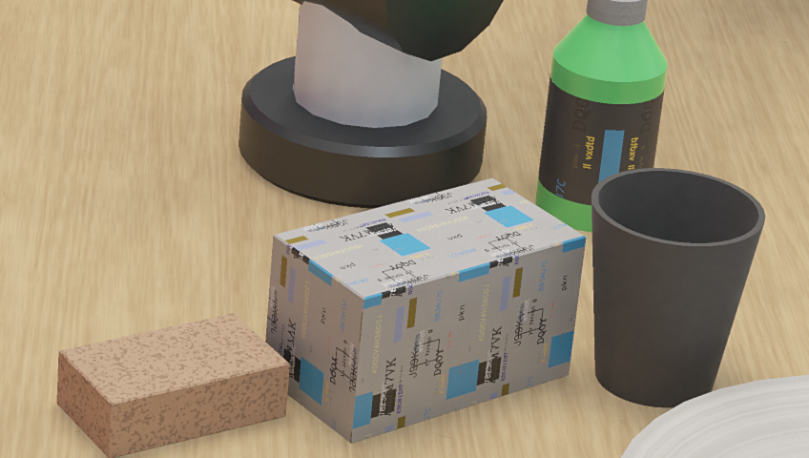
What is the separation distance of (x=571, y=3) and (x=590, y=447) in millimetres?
525

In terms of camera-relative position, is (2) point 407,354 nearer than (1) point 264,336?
Yes

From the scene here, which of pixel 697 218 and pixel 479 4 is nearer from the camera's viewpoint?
pixel 697 218

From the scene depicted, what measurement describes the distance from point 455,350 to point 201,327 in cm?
11.5

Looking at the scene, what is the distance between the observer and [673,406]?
4.418ft

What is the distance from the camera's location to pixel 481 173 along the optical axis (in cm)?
155.3

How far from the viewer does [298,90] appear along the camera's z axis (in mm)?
1526

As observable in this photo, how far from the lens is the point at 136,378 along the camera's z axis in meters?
1.273

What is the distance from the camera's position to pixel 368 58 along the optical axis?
1492 millimetres

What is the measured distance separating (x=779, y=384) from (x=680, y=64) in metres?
0.417

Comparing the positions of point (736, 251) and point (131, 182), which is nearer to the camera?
point (736, 251)

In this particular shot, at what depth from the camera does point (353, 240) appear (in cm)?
130.7

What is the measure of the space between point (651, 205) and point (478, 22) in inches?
7.10

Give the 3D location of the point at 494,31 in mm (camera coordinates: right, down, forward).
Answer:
(53, -117, 1729)

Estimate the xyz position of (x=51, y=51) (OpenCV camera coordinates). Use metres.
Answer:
(-0.198, -0.100, 1.648)

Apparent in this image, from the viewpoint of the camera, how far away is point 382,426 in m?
1.300

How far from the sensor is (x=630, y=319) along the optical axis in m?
1.325
